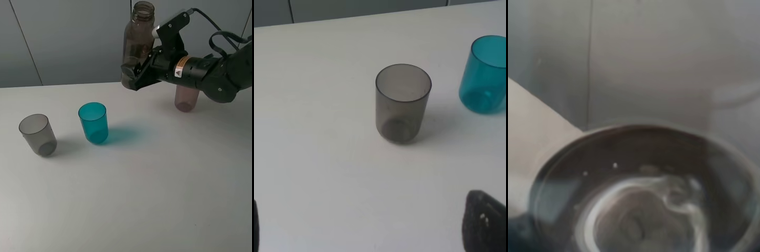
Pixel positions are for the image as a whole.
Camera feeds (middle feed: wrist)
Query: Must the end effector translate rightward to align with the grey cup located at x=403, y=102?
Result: yes
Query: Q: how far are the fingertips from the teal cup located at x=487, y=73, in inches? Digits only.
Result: 14.6
